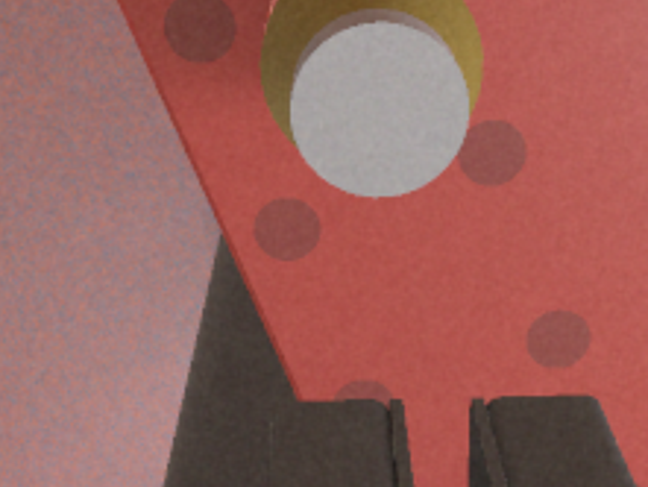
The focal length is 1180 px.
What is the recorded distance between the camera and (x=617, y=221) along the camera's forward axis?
319 mm

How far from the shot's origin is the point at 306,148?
19.9 centimetres

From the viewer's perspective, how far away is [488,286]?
0.325 metres

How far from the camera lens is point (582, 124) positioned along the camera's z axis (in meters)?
0.309

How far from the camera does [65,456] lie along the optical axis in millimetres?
1248

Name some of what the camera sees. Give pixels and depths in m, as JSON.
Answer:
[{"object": "bottle", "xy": [373, 60], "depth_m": 0.193}]
